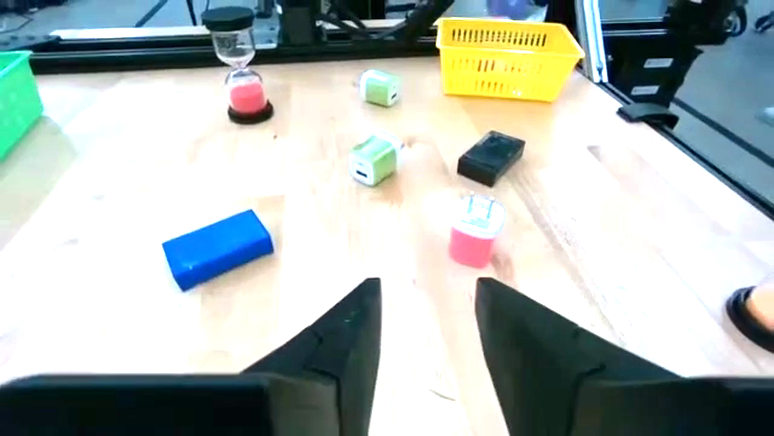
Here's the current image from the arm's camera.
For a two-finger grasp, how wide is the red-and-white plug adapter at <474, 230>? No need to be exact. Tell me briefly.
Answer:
To fit around the red-and-white plug adapter at <474, 230>, the fingers should spread 3 centimeters.
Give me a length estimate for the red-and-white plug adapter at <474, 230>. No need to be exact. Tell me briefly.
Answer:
The physical length of the red-and-white plug adapter at <474, 230> comes to roughly 5 centimeters.
